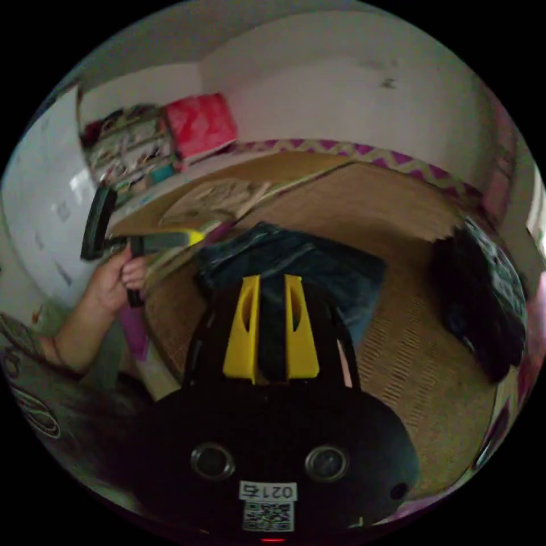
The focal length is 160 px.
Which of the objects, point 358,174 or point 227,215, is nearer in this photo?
point 227,215

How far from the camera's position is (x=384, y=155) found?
4.181ft

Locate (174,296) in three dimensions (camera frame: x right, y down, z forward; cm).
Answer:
(-28.8, 5.9, 43.8)

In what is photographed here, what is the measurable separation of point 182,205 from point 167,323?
2.247ft

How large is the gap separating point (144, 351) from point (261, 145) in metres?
3.068

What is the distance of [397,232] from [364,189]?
1.527ft

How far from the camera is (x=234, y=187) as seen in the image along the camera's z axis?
0.821 meters

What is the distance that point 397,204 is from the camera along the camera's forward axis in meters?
0.703

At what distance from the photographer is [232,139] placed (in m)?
2.315

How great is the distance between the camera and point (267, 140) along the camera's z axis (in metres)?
2.099

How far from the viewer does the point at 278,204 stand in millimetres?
724

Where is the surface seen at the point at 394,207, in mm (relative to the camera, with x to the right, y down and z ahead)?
(680, -377, 681)

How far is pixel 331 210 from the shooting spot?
657mm

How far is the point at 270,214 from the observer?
668 millimetres

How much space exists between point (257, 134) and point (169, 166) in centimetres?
168.2

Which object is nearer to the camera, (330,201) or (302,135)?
(330,201)

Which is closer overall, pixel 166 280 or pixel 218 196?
pixel 166 280

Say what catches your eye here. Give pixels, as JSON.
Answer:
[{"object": "dark folded garment", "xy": [483, 296]}, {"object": "jeans", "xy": [318, 267]}]
